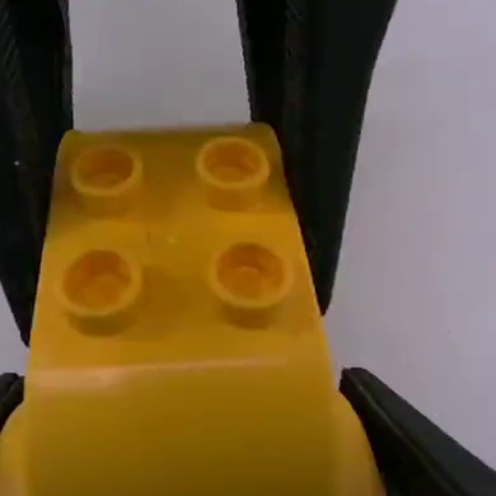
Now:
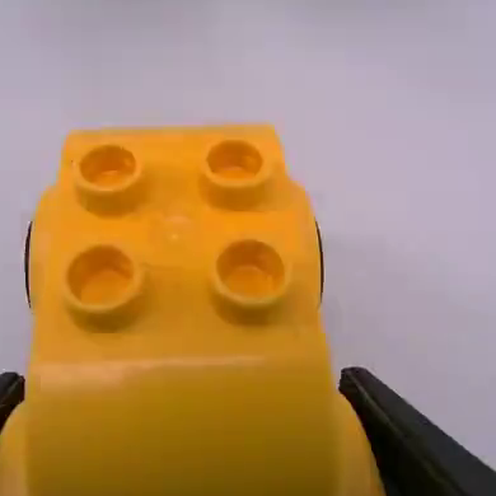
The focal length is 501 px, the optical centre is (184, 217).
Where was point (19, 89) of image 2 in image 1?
[116, 58]
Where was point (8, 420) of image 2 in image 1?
on the gripper
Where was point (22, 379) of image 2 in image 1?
on the gripper
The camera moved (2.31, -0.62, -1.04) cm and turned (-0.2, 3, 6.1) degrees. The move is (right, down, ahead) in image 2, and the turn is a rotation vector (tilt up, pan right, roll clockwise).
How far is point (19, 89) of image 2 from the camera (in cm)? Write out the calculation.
In image 1: (116, 58)
Lens distortion: small
Without the rotation = (116, 58) rotated by (0.2, -3, -6.1) degrees = (72, 64)
Shift in x = 72 - 19 = 53 px
Pixels from centre = 72 - 184 = -112 px
Depth = (focal length * move right - pixels from centre * move ahead) / shift = (501 * 2.31 - (-112) * (-1.04)) / 53 = (1157.31 - 116.48) / 53 = 1040.83 / 53 = 19.6 cm
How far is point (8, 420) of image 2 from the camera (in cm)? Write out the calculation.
In image 1: it moves with the camera, so can't triangulate
Estimated depth: about 7.8 cm
